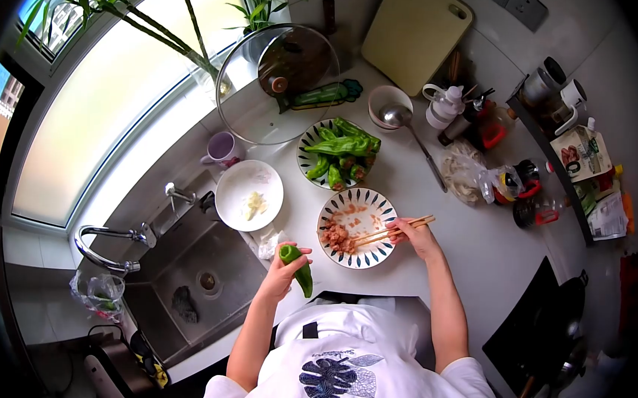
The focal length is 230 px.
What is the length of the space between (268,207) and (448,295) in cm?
50.1

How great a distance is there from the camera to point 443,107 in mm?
481

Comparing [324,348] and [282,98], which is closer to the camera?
[324,348]

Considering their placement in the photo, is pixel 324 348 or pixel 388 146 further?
pixel 388 146

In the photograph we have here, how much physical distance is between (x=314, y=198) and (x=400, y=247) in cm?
27.1

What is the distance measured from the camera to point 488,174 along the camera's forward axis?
1.508 ft

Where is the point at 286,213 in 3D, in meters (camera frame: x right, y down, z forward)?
(-0.091, 0.042, 0.638)

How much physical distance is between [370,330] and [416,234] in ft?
0.743

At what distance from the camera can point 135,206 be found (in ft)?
1.891

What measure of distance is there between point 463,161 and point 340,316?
511mm

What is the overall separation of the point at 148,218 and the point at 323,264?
1.996ft

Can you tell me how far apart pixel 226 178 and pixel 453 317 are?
0.666 m

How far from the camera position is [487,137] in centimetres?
52.4

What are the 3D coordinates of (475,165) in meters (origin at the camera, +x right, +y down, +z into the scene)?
(0.432, -0.088, 0.524)

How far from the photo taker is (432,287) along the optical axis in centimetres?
42.4

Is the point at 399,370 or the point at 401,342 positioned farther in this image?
the point at 401,342

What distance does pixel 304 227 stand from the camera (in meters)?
0.629

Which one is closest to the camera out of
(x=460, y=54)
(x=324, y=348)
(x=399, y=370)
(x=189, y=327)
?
(x=399, y=370)

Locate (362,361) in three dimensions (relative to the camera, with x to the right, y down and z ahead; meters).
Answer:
(0.059, 0.227, 0.258)

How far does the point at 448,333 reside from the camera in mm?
340

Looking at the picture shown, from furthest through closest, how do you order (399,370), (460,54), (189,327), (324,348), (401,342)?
(189,327)
(460,54)
(401,342)
(324,348)
(399,370)

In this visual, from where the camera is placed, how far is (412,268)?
22.94 inches

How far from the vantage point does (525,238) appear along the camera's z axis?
1.774 ft
